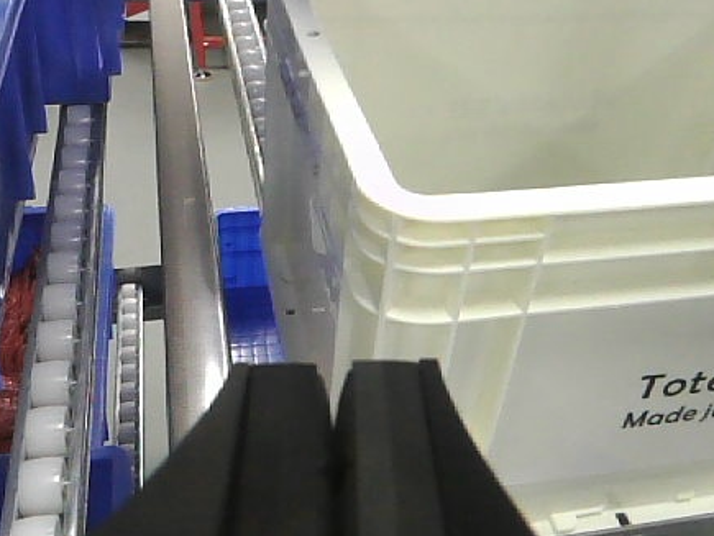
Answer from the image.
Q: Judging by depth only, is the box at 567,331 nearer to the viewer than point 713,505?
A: yes
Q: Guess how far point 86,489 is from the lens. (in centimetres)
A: 49.4 cm
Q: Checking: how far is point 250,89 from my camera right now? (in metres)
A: 0.803 m
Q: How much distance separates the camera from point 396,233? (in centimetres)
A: 27.4 cm
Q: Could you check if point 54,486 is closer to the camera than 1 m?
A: yes
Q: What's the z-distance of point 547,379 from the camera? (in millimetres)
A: 345 mm
